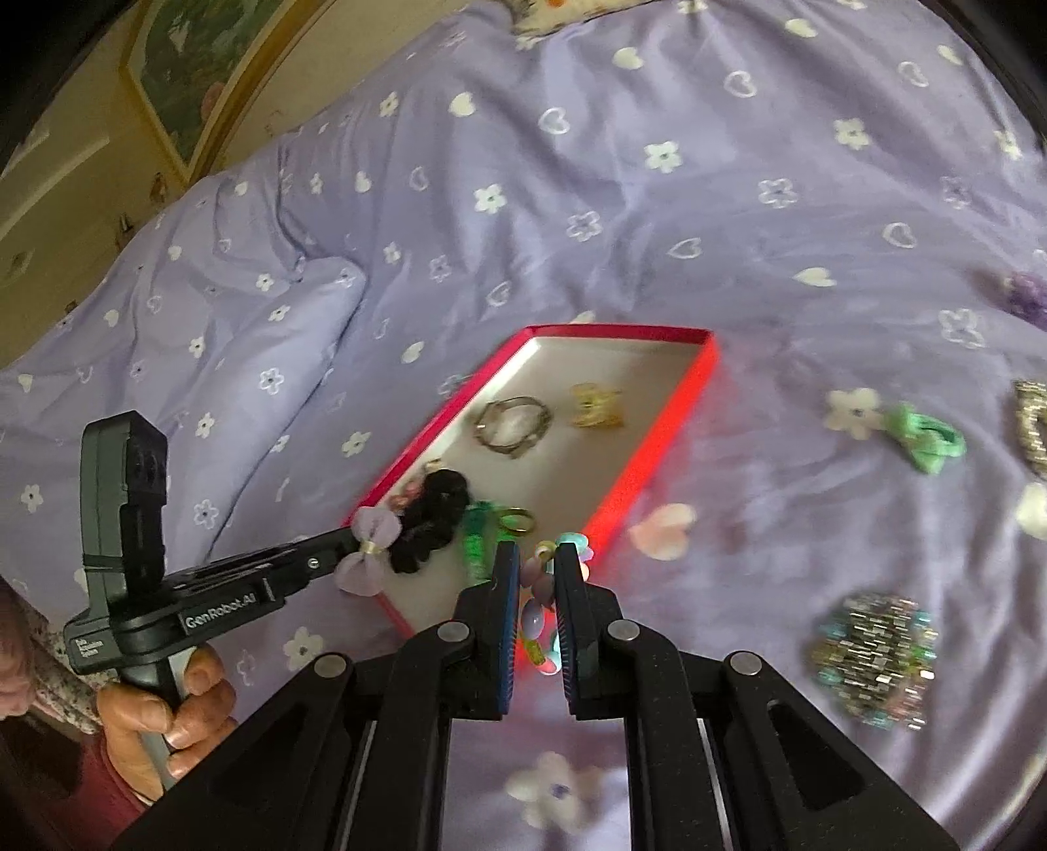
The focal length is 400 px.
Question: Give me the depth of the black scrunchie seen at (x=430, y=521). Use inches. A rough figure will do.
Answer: Somewhere near 12 inches.

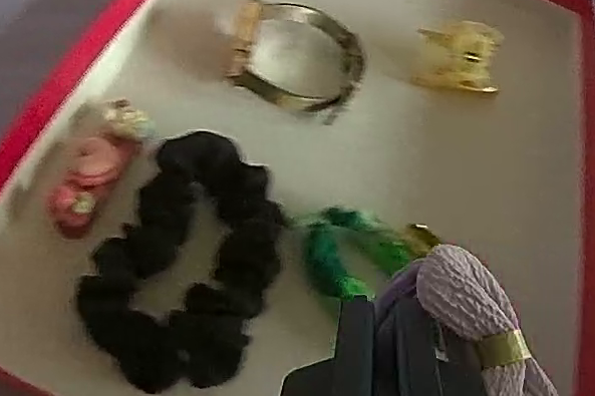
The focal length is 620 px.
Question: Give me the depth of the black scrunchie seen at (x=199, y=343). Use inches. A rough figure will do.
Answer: Somewhere near 7 inches.

